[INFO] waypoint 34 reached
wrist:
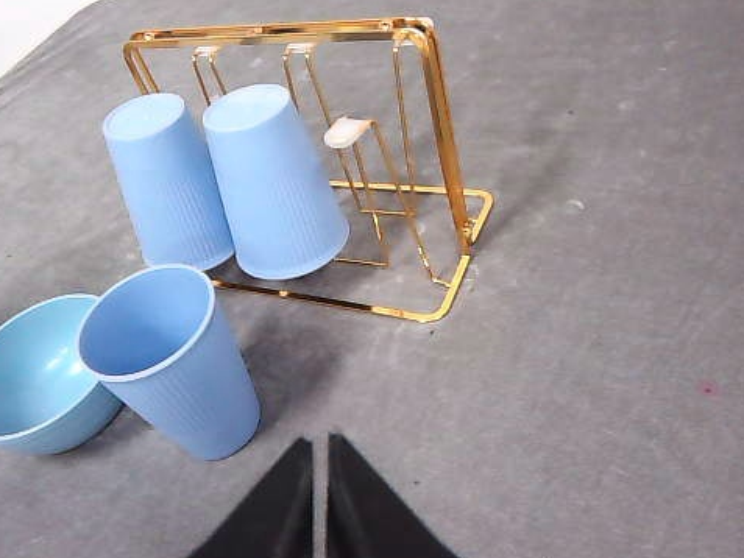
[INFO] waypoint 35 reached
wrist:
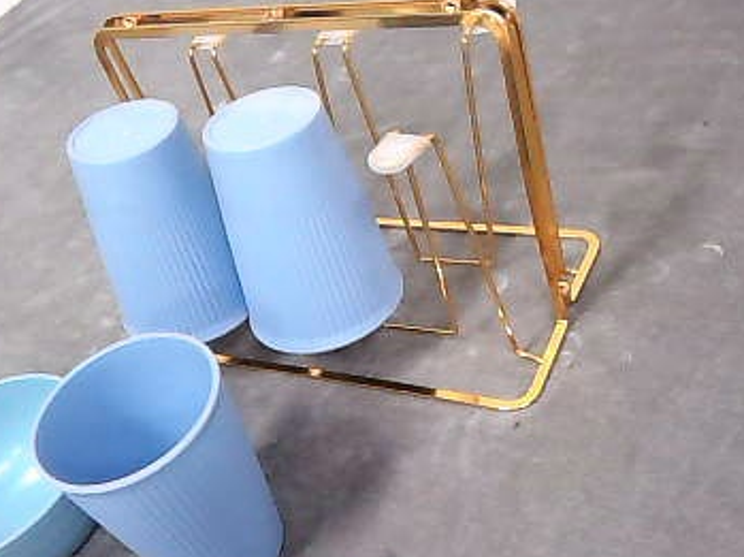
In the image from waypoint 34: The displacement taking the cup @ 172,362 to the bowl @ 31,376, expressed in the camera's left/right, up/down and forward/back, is 13.4 cm to the left, 2.6 cm down and 15.7 cm forward.
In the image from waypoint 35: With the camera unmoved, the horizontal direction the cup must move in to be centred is right.
